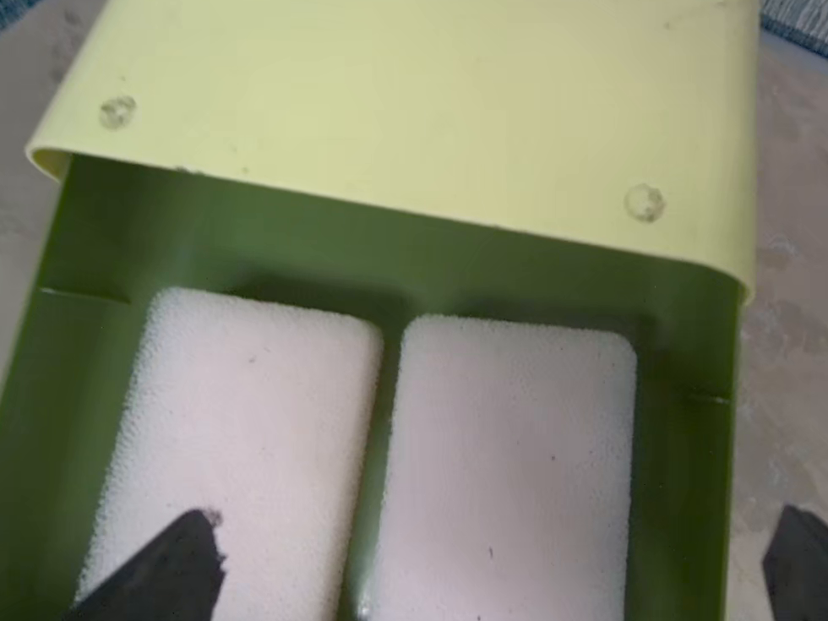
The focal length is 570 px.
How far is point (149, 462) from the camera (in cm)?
17.3
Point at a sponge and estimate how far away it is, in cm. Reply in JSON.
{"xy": [256, 377], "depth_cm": 17.8}
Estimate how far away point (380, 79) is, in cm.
15.3
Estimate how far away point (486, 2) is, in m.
0.16
